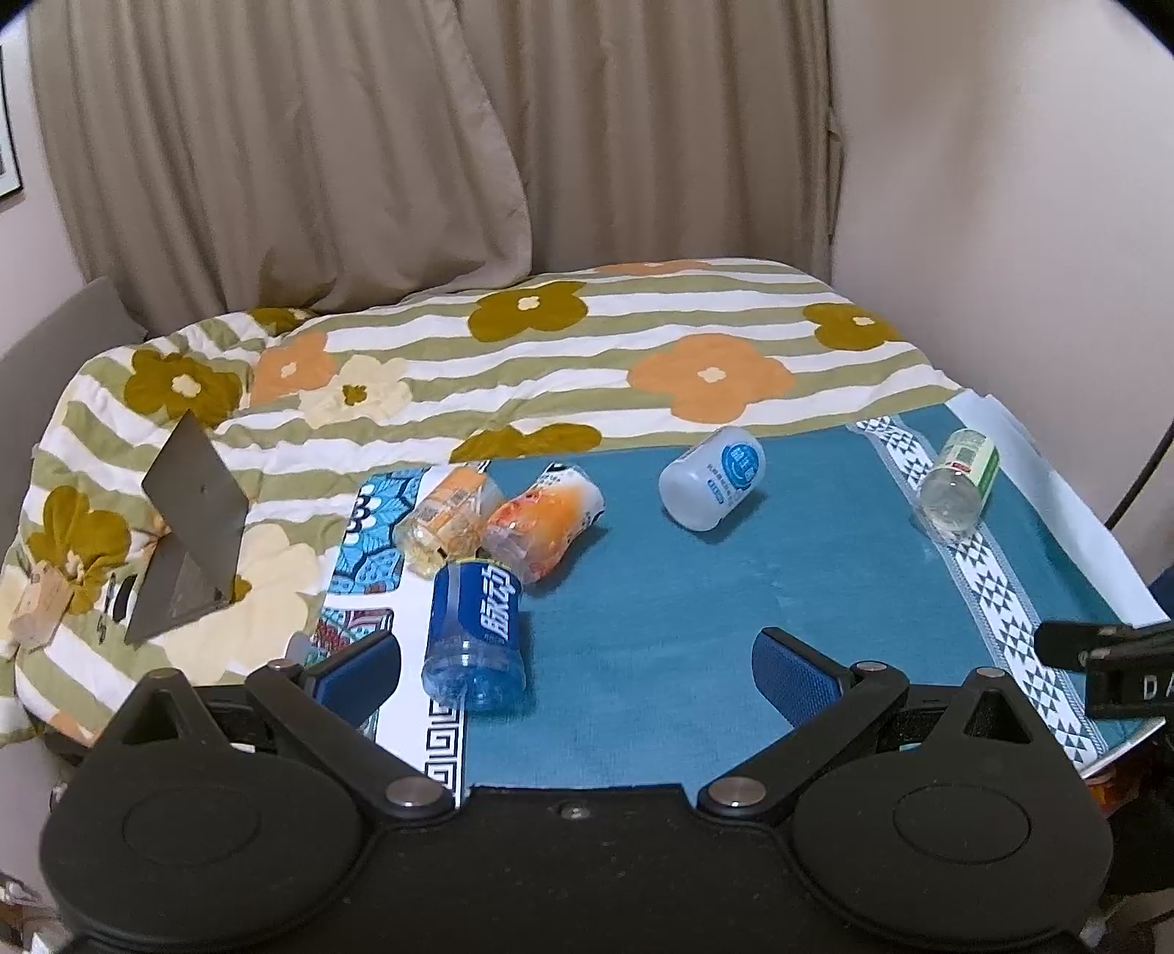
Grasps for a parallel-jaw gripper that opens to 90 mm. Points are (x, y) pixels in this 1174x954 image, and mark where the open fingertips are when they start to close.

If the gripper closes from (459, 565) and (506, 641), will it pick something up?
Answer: No

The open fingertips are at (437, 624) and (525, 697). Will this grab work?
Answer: No

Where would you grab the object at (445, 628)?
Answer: [[423, 641], [539, 638]]

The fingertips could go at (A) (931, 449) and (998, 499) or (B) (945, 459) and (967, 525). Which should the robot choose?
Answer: A

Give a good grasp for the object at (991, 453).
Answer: [[925, 459], [996, 500]]

